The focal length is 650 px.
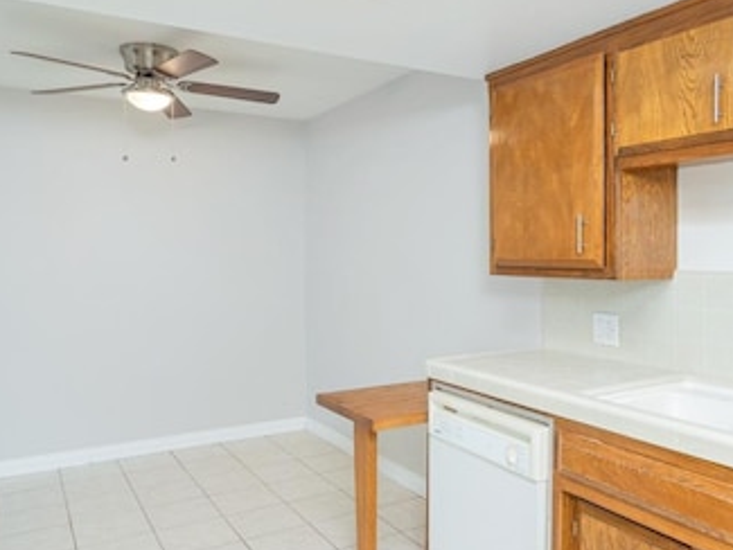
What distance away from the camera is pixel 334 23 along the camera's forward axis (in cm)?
226

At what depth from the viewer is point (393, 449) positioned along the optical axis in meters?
3.84

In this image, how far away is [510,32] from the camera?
224 centimetres

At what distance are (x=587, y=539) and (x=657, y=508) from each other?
0.99ft

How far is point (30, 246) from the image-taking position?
13.8ft

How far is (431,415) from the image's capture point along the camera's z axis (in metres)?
2.42

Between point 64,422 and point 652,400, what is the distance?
3665 millimetres

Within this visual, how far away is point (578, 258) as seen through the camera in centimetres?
226

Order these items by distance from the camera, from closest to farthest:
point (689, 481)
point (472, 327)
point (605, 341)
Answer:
point (689, 481) < point (605, 341) < point (472, 327)

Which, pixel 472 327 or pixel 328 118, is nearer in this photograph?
pixel 472 327

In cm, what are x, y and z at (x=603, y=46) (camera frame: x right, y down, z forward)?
(80, -77, 215)

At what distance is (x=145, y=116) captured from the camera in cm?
445

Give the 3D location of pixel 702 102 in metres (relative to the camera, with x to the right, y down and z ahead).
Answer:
(0.97, -0.49, 1.80)

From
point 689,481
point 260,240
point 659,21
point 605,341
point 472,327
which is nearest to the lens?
point 689,481

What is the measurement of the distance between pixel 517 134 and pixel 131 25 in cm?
171

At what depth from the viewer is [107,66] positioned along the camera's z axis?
11.6 feet

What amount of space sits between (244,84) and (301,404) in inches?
94.2

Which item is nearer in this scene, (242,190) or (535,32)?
(535,32)

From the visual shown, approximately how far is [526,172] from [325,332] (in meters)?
2.57

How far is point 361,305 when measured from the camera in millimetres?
4260

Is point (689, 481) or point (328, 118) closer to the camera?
point (689, 481)

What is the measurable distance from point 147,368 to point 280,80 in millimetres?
2134

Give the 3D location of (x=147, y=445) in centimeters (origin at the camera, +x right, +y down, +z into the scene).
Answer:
(-145, 115, 454)
